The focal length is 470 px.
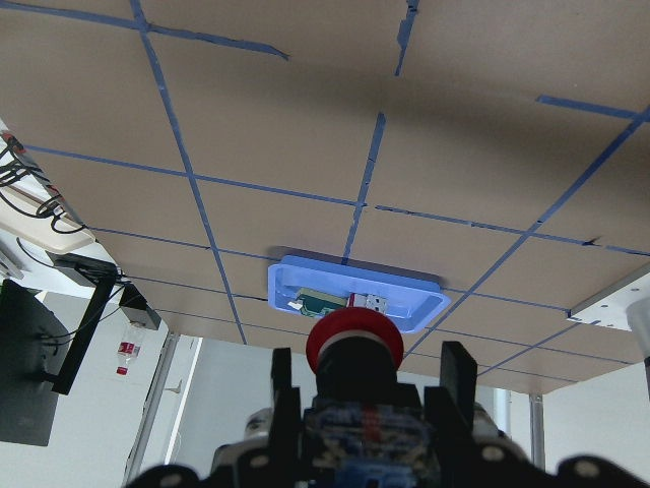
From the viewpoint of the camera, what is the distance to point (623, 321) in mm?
850

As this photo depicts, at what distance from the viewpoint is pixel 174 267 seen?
0.982m

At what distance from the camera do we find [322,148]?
0.556 metres

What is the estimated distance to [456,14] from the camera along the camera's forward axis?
0.378m

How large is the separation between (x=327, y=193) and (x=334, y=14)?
0.913ft

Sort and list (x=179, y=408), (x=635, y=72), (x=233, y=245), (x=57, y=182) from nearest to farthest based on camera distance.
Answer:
1. (x=635, y=72)
2. (x=57, y=182)
3. (x=233, y=245)
4. (x=179, y=408)

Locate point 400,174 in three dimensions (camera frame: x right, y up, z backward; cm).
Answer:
(8.6, 8.2, -58.0)

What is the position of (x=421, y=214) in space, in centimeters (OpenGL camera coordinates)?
(12.7, 3.7, -65.4)

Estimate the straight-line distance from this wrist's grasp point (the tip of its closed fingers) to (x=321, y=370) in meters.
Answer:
0.022

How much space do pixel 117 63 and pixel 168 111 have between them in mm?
73

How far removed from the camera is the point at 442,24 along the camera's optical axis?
389 millimetres

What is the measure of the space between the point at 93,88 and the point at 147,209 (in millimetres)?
276

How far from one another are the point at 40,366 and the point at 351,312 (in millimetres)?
1257

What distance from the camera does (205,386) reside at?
7.293 ft

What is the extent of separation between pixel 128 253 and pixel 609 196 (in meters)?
0.841

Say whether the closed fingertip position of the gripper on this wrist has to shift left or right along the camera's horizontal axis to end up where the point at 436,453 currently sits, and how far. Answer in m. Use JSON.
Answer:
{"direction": "right", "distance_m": 0.020}

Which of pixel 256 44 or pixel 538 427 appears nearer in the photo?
pixel 256 44

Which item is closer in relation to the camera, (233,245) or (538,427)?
(233,245)

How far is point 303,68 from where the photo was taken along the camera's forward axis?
0.452m

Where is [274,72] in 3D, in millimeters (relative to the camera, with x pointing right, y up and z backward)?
(-55, 165, -461)

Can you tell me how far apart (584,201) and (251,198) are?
44.0 centimetres

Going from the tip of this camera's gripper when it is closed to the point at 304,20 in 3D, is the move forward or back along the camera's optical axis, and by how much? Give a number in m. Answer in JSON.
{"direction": "forward", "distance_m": 0.244}

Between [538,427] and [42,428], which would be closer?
[42,428]

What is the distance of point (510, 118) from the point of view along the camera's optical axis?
469 mm

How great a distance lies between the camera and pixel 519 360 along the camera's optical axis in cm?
121.6

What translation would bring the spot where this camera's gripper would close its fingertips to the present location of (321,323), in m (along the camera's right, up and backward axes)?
(-0.015, 0.024, -0.044)

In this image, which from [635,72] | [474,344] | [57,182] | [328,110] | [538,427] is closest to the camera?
[635,72]
